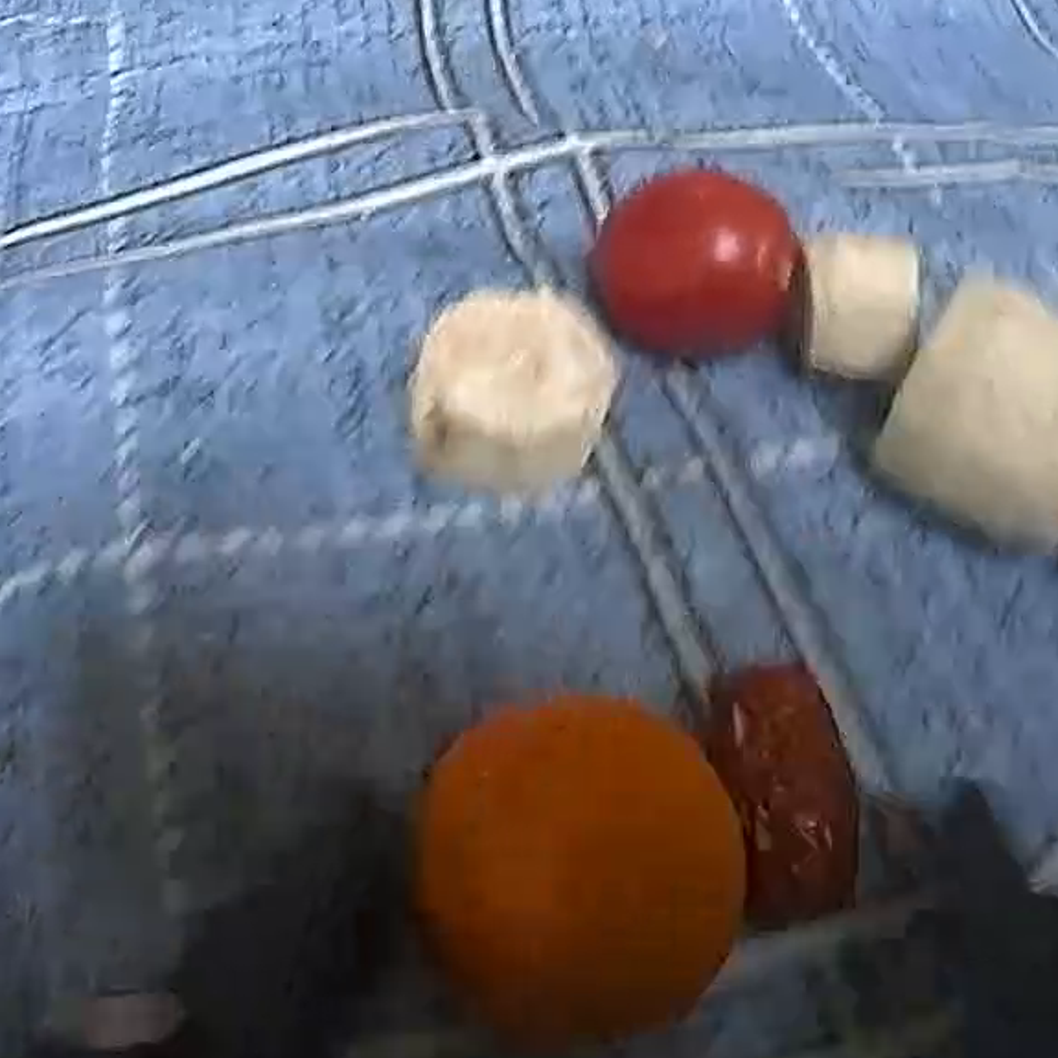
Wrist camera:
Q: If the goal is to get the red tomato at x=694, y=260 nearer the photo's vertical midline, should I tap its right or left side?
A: Right.
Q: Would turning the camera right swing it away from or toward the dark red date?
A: Toward.
